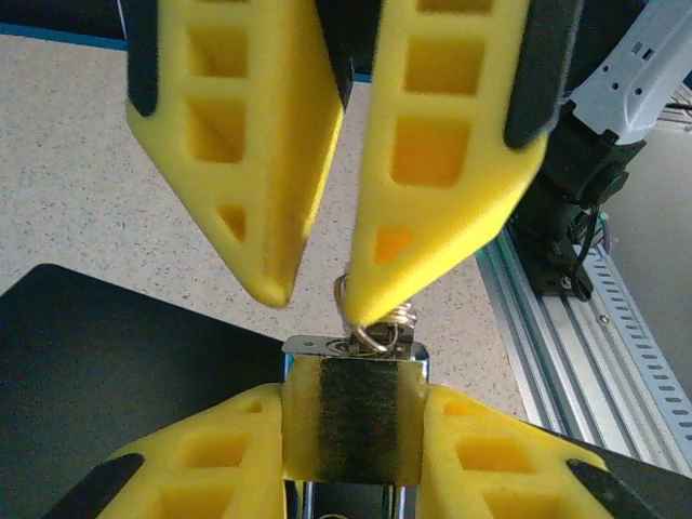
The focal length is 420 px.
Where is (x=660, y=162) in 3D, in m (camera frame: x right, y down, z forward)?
(0.493, -0.151, 0.653)

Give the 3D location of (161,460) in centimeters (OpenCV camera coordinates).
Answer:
(-2.7, 3.0, 6.2)

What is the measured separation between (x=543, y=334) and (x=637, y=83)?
231mm

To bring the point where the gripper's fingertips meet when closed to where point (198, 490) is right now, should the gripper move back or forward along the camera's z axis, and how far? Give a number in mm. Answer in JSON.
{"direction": "back", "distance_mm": 36}

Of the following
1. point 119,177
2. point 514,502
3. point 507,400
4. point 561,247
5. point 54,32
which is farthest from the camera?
point 54,32

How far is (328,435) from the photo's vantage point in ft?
0.26

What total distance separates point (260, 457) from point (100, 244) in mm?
377

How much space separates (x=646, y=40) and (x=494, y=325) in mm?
265

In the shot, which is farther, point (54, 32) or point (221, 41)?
point (54, 32)

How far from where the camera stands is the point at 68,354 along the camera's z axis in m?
0.12

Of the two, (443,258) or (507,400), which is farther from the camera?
(507,400)

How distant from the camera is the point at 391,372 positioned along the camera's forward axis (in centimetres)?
7.9

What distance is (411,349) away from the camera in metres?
0.08

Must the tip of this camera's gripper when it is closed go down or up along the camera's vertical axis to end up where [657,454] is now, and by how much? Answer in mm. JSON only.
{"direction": "down", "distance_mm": 131}

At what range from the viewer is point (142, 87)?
0.07m

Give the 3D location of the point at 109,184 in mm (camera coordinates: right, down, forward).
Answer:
(-237, -75, 419)

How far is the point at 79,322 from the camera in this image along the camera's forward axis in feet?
0.43

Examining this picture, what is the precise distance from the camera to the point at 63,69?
51.5 centimetres

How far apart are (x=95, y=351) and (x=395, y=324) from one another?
98 mm

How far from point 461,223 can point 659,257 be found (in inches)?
22.90

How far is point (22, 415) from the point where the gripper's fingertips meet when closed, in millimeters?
92

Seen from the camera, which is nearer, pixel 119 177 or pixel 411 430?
pixel 411 430

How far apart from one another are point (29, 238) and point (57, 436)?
0.33m

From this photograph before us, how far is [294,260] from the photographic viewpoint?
0.08 metres

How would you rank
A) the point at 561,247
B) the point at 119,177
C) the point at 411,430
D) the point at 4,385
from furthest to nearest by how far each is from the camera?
the point at 561,247
the point at 119,177
the point at 4,385
the point at 411,430

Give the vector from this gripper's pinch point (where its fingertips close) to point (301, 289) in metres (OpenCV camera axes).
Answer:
(-0.042, -0.007, 0.293)

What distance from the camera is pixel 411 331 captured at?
0.277ft
